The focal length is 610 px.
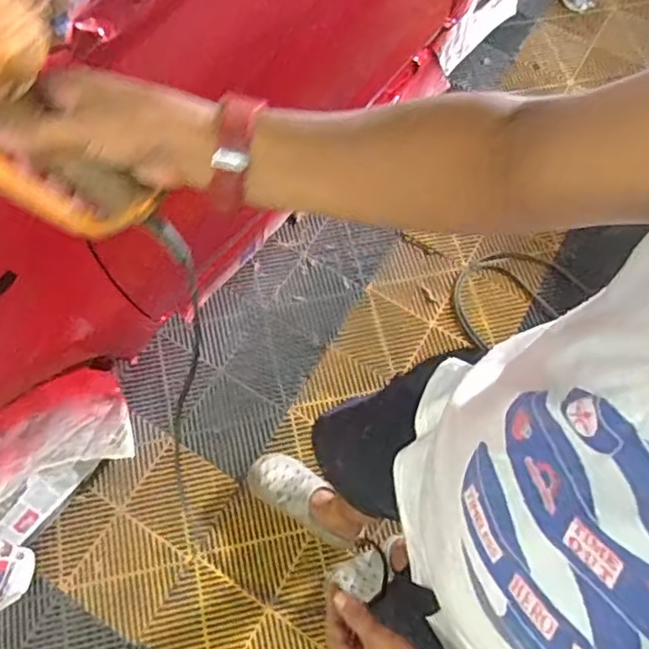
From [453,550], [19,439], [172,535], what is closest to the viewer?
[453,550]

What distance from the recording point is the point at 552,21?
2066mm

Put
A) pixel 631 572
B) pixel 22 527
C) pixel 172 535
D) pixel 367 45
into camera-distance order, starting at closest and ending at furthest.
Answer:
pixel 631 572 → pixel 22 527 → pixel 172 535 → pixel 367 45

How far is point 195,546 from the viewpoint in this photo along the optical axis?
1.391 metres

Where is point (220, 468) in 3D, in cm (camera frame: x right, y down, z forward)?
(-25.1, 34.2, 145.4)

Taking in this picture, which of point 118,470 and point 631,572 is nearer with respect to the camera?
point 631,572

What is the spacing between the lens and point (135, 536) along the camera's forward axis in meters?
1.372

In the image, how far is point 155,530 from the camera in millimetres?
1388

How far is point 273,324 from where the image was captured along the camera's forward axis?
159.1 centimetres

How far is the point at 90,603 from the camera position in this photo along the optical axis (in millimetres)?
1301

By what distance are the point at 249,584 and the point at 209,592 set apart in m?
0.090

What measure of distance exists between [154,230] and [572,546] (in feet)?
1.109

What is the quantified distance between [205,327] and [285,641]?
0.742 meters

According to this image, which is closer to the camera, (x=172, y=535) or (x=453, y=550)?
(x=453, y=550)

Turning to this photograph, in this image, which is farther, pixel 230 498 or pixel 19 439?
pixel 230 498

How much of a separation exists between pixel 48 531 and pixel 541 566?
125.9 cm

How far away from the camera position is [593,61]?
2.082m

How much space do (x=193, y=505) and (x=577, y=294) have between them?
111.5 cm

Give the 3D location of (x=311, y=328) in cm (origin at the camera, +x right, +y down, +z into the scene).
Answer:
(-3.9, 1.0, 159.6)

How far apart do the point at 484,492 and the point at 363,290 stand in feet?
4.061

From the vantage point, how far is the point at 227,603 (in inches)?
53.45

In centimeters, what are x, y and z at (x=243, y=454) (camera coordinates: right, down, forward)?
(-19.8, 31.2, 147.6)

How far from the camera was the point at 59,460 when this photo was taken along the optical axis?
116.4 centimetres
